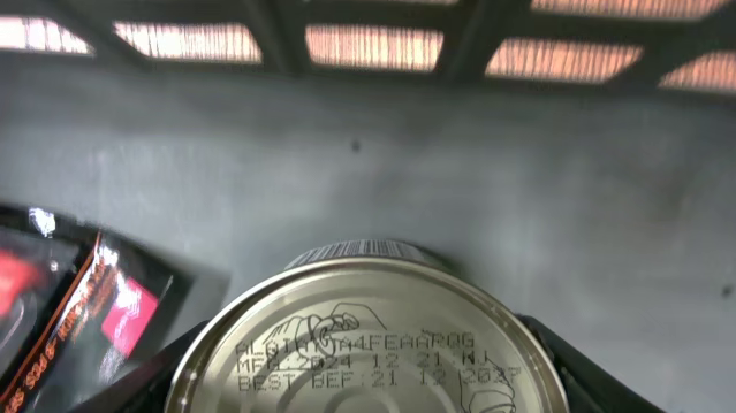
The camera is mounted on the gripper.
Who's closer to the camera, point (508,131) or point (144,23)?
point (144,23)
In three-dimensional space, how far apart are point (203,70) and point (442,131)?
6.1 cm
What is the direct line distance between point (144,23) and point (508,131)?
8.3 cm
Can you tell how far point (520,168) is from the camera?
9.6 cm
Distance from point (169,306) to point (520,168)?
9.9 cm
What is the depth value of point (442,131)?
9.5 cm
